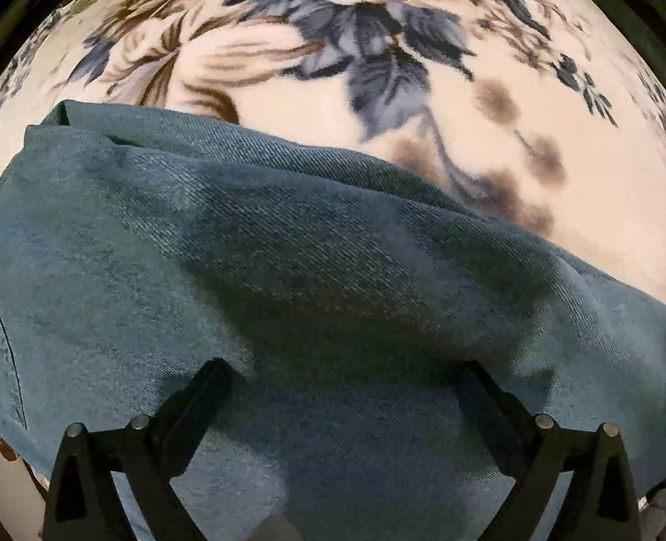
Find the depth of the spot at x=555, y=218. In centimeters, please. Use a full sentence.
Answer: Seen from the camera, the spot at x=555, y=218 lies at a depth of 15.2 centimetres.
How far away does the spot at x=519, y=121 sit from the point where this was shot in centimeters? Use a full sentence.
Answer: The camera is separated from the spot at x=519, y=121 by 15.4 centimetres.
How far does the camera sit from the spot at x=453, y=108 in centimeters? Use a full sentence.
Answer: Looking through the camera, the spot at x=453, y=108 is about 15.5 centimetres away.
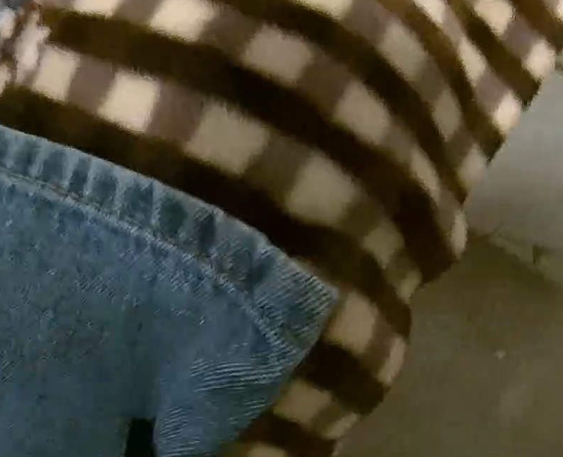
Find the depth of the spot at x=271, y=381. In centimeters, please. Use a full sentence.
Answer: Seen from the camera, the spot at x=271, y=381 lies at a depth of 9.3 centimetres.
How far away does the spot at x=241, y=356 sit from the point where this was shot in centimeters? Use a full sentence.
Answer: The camera is separated from the spot at x=241, y=356 by 9.5 centimetres.
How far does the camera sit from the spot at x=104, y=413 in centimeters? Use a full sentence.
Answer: Looking through the camera, the spot at x=104, y=413 is about 10.2 centimetres away.
